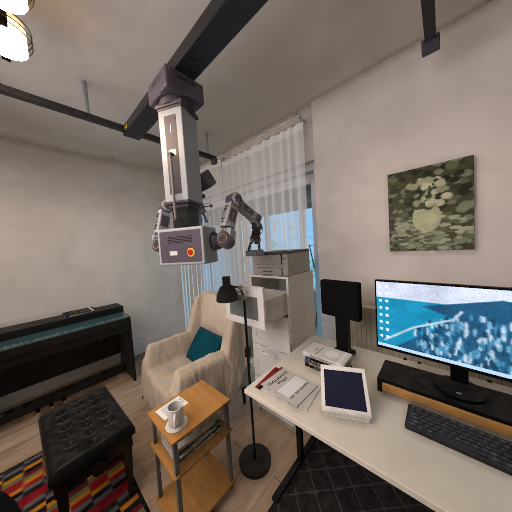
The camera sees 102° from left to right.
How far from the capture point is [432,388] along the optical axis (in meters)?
0.932

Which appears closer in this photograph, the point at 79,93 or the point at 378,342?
the point at 378,342

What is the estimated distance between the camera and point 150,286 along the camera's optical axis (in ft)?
9.821

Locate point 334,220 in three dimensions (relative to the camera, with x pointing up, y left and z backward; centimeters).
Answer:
(30.0, -66.4, -174.2)

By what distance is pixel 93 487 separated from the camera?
130.2cm

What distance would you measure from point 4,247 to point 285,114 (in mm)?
2998

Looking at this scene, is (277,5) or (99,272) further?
(99,272)

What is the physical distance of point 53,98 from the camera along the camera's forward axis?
1.567 m

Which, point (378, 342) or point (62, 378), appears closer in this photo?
point (378, 342)

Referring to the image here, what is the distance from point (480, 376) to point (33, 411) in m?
3.542

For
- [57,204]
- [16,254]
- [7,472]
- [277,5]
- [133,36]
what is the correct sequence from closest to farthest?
[277,5]
[133,36]
[7,472]
[16,254]
[57,204]

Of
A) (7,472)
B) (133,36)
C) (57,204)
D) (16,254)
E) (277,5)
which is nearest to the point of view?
(277,5)

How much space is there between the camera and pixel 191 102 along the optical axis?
1156 millimetres

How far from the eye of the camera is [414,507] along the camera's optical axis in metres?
1.109

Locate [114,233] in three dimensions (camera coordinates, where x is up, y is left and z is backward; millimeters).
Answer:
(292, 1837, -2673)

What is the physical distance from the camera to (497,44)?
3.581 ft

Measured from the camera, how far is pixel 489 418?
30.67 inches

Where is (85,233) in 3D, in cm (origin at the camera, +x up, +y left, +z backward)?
(26.8, 203.4, -245.7)

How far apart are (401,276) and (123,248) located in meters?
3.090

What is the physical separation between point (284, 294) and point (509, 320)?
1.058m

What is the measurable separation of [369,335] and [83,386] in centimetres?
289.5

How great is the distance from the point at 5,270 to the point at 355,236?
3.265m

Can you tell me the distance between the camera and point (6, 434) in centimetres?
175.3
